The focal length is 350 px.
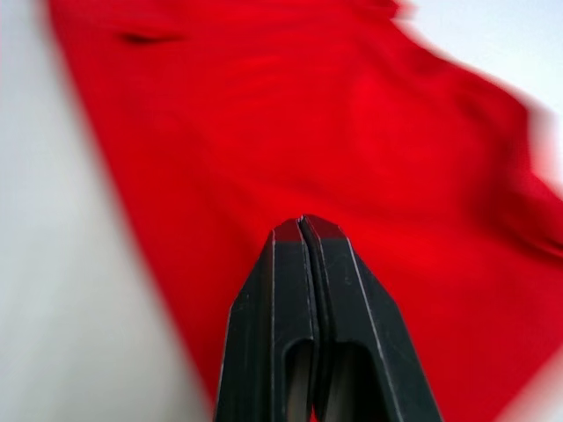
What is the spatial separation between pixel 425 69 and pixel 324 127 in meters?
0.124

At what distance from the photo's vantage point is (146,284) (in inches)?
5.00

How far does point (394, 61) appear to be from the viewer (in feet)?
0.883

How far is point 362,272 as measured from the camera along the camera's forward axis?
2.63 inches

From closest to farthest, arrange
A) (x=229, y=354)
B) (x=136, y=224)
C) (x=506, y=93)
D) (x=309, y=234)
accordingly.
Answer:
(x=229, y=354) → (x=309, y=234) → (x=136, y=224) → (x=506, y=93)

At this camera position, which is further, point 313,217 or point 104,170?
point 104,170

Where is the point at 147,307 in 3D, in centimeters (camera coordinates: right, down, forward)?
(-4.8, 3.5, 12.2)

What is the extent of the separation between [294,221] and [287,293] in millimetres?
28

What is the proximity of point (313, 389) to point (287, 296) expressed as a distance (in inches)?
0.67

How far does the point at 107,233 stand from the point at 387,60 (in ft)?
0.783

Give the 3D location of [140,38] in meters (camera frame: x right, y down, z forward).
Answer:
(-0.102, -0.122, 0.244)

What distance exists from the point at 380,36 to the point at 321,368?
305 millimetres

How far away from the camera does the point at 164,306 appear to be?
122 mm

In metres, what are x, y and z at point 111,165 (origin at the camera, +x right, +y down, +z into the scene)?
(-0.085, -0.021, 0.170)

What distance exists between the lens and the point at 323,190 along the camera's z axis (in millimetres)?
168

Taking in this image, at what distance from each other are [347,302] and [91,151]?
0.167 m

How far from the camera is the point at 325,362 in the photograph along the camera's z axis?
59mm

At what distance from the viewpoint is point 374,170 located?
18.1 cm

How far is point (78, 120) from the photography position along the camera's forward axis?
0.193 meters

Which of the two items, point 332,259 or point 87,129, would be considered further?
point 87,129

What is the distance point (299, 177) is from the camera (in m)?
0.171

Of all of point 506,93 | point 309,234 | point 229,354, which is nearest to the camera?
point 229,354
